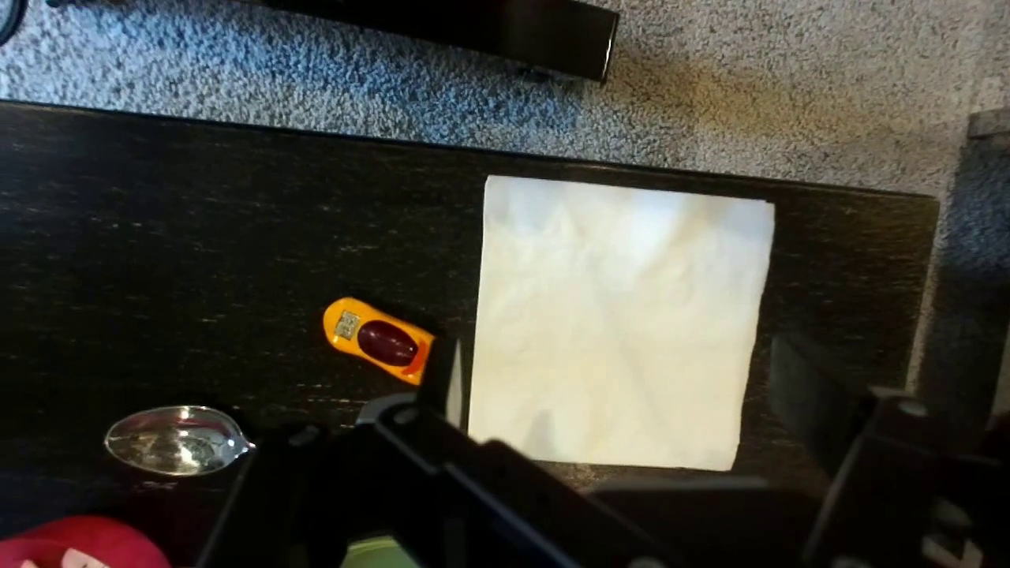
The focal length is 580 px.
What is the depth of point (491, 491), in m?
0.09
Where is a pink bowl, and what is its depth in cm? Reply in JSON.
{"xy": [87, 539], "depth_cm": 32.0}
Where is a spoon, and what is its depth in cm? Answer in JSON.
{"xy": [177, 441], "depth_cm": 33.1}
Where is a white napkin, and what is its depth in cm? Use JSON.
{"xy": [622, 315], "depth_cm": 33.7}
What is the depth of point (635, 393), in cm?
34.5
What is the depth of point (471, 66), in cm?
73.9
